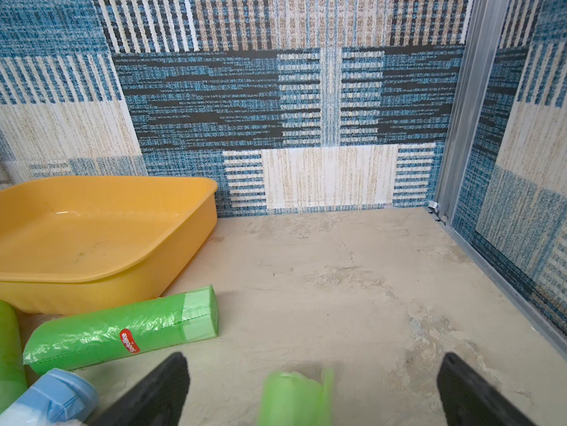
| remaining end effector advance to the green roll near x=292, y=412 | 0.035 m |
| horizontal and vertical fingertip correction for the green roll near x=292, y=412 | left by 0.014 m and down by 0.084 m |
